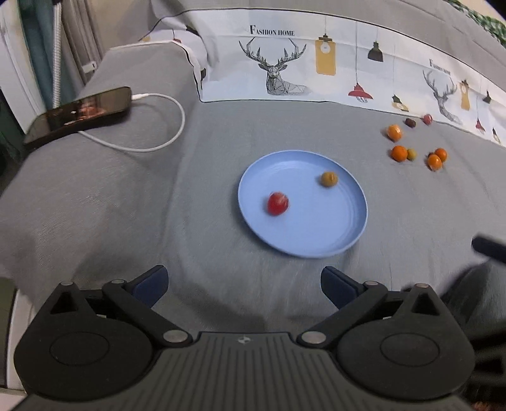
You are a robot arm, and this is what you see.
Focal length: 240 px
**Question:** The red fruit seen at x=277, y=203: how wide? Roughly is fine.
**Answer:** roughly 3 centimetres

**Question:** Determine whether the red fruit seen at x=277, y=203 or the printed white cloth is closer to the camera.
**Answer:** the red fruit

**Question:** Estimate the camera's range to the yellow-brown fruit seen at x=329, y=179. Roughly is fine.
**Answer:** roughly 36 centimetres

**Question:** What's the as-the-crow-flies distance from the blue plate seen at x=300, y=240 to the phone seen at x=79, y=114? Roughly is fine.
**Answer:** roughly 35 centimetres

